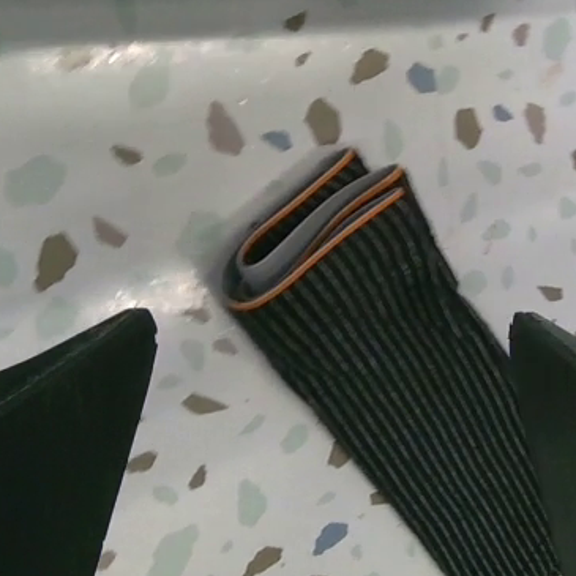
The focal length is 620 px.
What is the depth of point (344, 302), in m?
0.23
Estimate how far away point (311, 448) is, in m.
0.27
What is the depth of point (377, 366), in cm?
25.4
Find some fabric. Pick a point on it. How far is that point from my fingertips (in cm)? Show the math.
Where the fingertips would meet: at (331, 324), depth ≈ 14.8 cm
Fabric: at (357, 313), depth ≈ 23.4 cm
Forward = object depth - fingertip depth = 23.4 - 14.8 = 8.6 cm
Right of the fingertips ≈ 0.5 cm
Down from the fingertips ≈ 1.0 cm
Distance = sqrt(forward^2 + right^2 + down^2) = sqrt(8.6^2 + 0.5^2 + 1.0^2) = 8.7 cm
